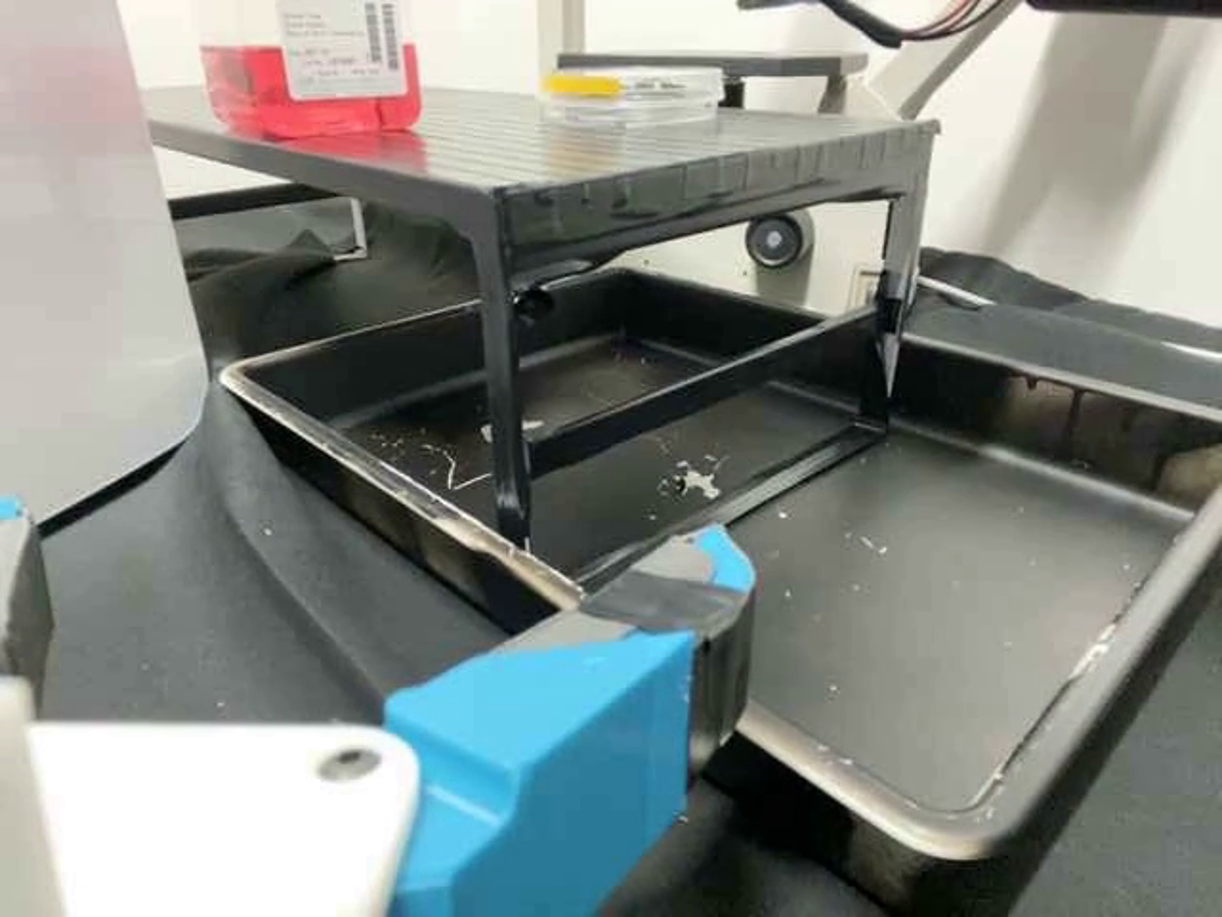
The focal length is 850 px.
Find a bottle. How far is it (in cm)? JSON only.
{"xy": [294, 67], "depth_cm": 31.8}
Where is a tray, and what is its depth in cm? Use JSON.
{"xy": [965, 591], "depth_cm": 31.2}
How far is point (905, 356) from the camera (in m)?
0.419
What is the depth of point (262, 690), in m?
0.265
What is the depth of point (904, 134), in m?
0.347
